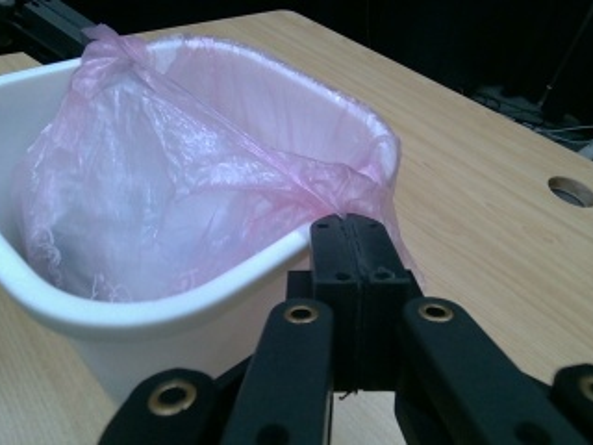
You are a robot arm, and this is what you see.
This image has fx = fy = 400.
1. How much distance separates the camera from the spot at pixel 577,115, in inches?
Around 74 in.
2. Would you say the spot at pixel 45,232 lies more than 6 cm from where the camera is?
Yes.
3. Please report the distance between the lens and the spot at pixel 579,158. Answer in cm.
Around 45 cm.
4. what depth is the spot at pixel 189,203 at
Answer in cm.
Around 15 cm.
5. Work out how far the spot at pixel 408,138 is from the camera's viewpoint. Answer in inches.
Around 17 in.
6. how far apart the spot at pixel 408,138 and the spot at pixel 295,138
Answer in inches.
Around 12 in.
